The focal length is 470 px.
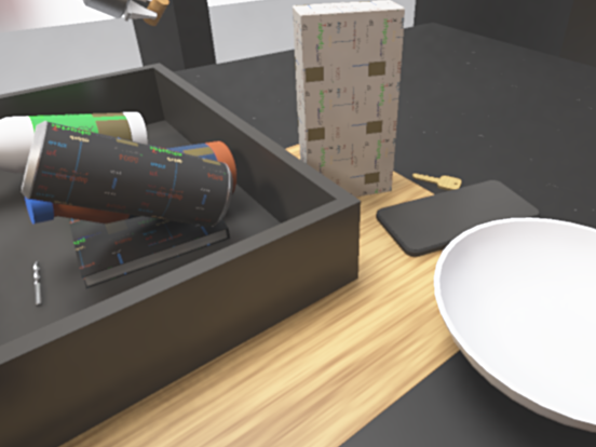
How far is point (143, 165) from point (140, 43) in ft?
5.019

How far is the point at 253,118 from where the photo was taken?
63.6 cm

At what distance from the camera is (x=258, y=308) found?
1.060ft

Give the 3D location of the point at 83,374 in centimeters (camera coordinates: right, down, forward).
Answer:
(-11.4, 8.0, 26.7)

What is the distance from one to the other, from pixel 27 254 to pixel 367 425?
0.317 meters

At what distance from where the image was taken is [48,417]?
26.8cm

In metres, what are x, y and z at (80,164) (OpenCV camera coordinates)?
(-0.140, -0.039, 0.311)

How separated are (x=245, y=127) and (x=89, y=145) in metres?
0.153

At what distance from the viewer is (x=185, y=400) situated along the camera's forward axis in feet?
0.985

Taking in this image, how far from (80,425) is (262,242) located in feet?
0.472

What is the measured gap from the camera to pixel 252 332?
1.087 ft

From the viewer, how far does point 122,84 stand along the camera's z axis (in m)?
0.580

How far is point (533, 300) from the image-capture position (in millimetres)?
339

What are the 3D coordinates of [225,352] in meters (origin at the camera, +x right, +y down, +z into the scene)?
(-0.048, 0.086, 0.325)

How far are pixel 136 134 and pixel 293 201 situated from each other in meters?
0.214

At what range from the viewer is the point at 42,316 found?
35.9 cm

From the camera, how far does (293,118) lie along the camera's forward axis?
0.631 m
